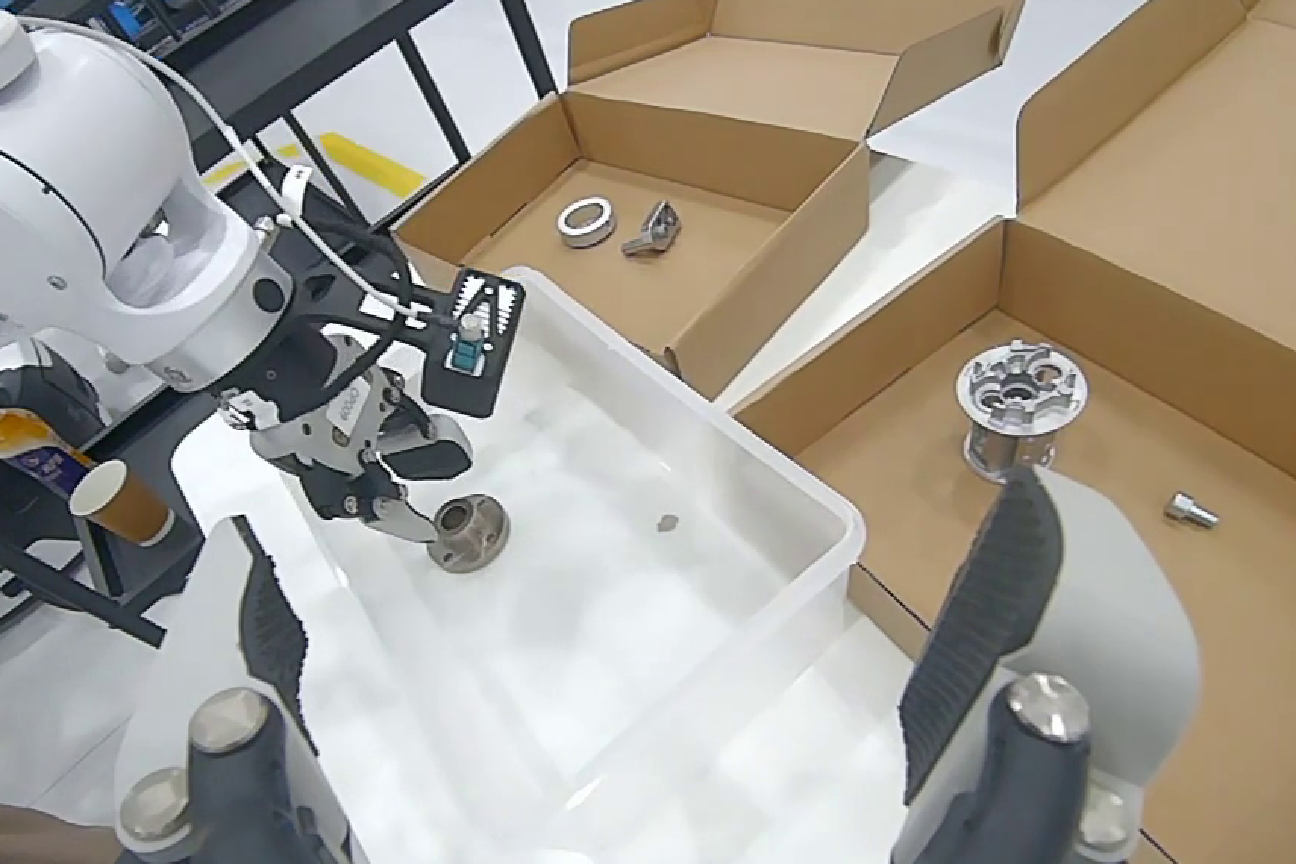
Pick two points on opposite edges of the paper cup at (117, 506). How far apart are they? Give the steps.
Actual span ≈ 11.4 cm
Edge pixels: (86, 475), (154, 543)
Span in pixels = √((154 − 86)² + (543 − 475)²) = 96 px
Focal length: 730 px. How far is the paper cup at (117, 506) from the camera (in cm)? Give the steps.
Distance = focal length × actual span ÷ span in pixels = 730 × 11.4 ÷ 96 = 86.7 cm
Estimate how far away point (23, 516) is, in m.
1.292
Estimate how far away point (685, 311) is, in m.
0.532
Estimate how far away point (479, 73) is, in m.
2.249
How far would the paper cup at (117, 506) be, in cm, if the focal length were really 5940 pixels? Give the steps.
Distance = focal length × actual span ÷ span in pixels = 5940 × 11.4 ÷ 96 = 705.4 cm
